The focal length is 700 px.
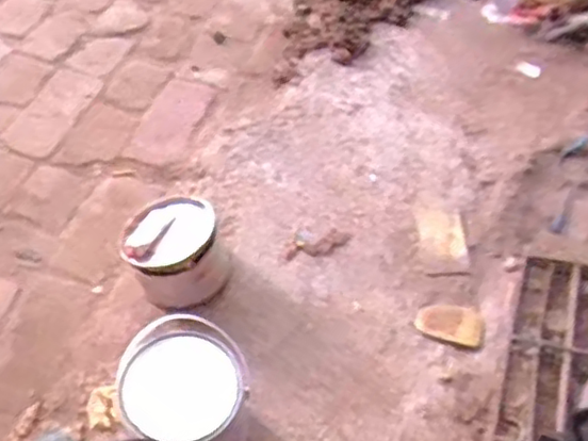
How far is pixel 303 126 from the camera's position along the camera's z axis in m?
1.309

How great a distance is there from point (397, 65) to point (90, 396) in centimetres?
87.1

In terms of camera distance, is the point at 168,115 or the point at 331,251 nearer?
the point at 331,251

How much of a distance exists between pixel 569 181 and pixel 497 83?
0.929 feet

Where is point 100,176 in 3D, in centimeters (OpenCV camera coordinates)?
(-34.9, -8.0, 124.6)

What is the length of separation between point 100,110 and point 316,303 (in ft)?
1.911

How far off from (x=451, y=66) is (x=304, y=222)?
19.98 inches

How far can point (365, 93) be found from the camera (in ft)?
4.487

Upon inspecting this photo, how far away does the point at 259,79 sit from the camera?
137.4 cm

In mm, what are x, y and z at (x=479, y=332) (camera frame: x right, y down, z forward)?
(279, 169, 1059)

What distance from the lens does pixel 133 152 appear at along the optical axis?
1273 millimetres

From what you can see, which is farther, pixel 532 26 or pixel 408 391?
pixel 532 26

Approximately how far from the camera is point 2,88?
1372 mm

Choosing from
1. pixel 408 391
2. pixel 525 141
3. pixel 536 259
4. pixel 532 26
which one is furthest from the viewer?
pixel 532 26

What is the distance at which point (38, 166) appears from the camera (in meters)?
1.241

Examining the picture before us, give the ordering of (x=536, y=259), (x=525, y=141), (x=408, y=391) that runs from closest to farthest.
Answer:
(x=408, y=391), (x=536, y=259), (x=525, y=141)

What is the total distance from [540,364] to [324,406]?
12.63 inches

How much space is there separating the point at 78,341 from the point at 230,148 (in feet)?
1.441

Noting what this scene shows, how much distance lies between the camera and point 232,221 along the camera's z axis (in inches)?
46.21

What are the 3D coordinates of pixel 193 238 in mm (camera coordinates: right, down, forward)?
(-152, 26, 1044)

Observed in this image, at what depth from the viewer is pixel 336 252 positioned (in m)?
1.142

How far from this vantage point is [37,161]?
1.247 metres

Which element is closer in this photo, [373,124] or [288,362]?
[288,362]
